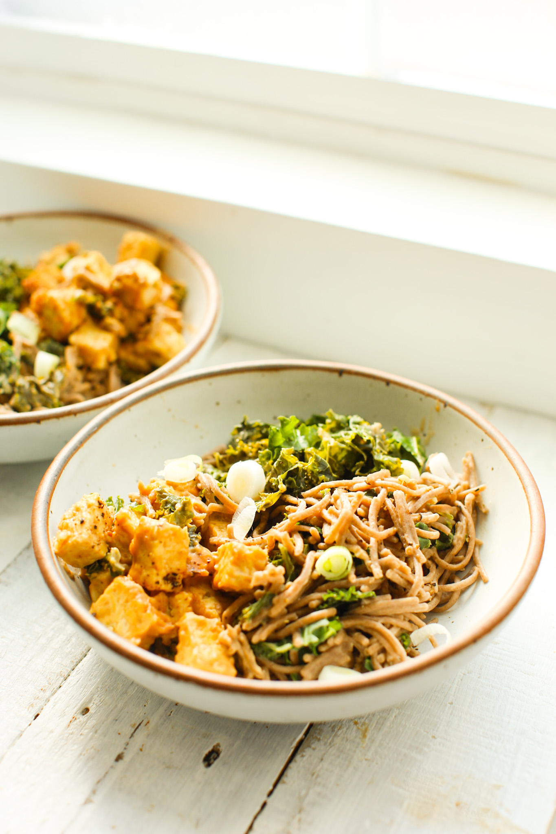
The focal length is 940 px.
How much distance separates the camera from the fried tofu cube at pixel (131, 613)? Answer: About 33.4 centimeters.
